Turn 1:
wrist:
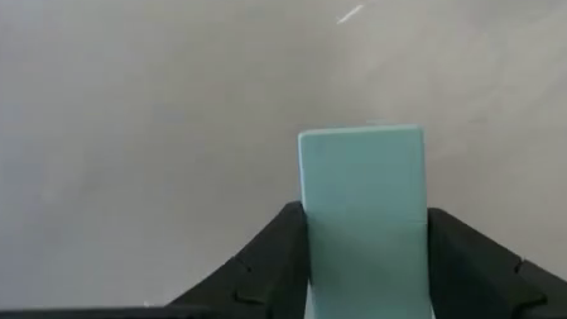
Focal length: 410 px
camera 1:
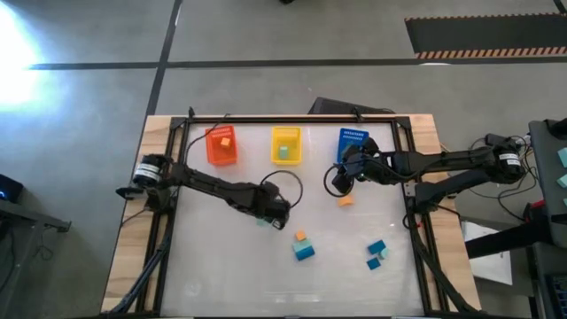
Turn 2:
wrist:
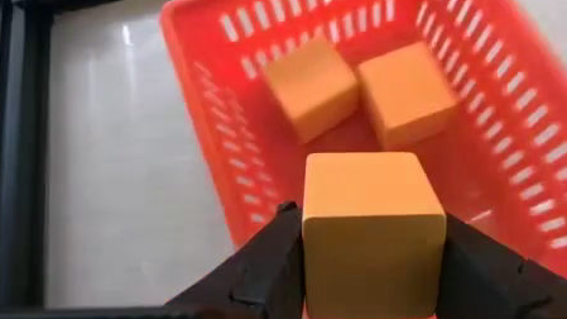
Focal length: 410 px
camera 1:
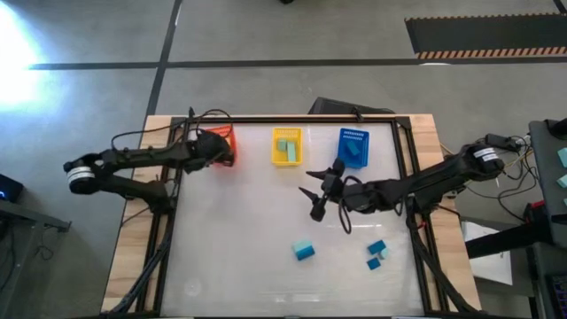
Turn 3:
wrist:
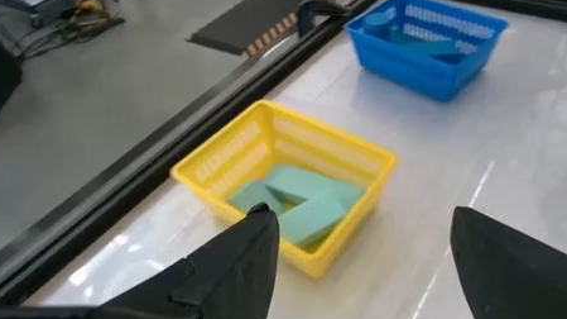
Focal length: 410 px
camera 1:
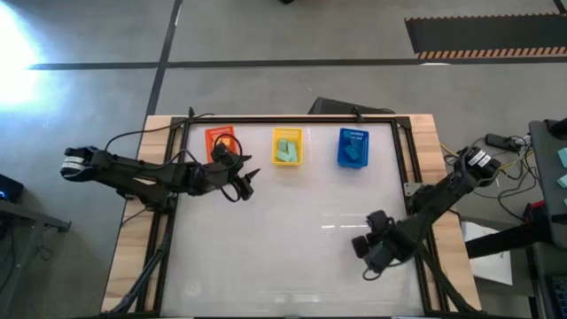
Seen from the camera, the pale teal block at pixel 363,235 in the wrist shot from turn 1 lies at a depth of 9.8 cm.
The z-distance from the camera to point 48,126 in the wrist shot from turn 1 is 15.8 cm.
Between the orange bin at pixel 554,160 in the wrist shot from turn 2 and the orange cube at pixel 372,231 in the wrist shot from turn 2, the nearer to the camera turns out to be the orange cube.
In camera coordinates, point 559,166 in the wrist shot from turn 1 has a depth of 14.4 cm.
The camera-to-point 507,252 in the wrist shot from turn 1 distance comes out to 7.4 cm.
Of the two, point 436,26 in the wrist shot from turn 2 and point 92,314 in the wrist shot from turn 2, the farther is point 436,26 in the wrist shot from turn 2.
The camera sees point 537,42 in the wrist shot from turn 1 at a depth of 14.2 cm.
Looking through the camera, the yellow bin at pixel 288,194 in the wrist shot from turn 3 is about 35.9 cm away.
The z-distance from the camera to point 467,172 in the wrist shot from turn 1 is 14.7 cm.
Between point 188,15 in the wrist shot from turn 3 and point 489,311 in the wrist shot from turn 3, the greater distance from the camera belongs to point 188,15 in the wrist shot from turn 3.
